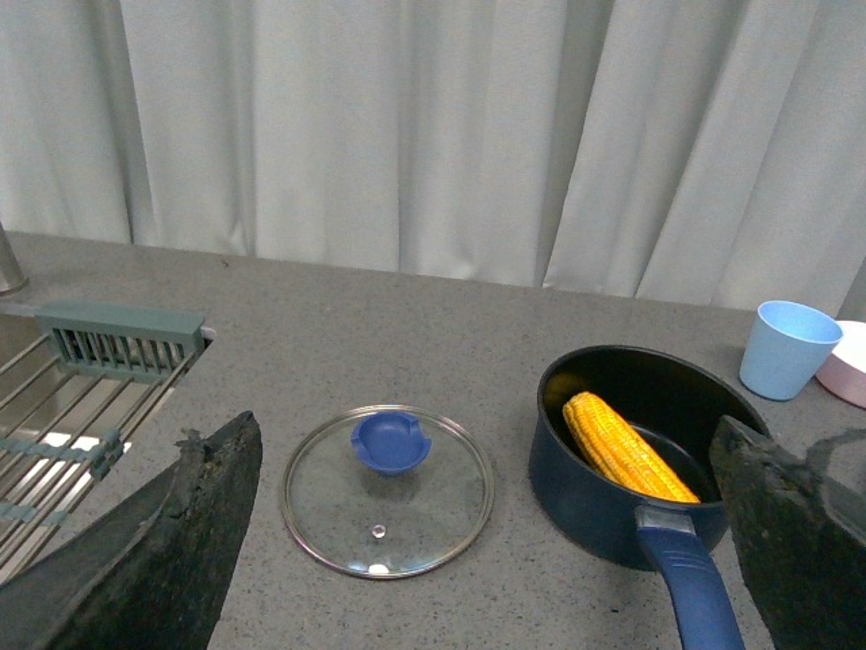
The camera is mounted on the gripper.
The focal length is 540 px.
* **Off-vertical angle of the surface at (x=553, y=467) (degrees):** 2 degrees
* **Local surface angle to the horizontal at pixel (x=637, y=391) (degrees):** 88 degrees
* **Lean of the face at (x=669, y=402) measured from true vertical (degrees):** 1 degree
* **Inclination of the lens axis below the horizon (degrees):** 33 degrees
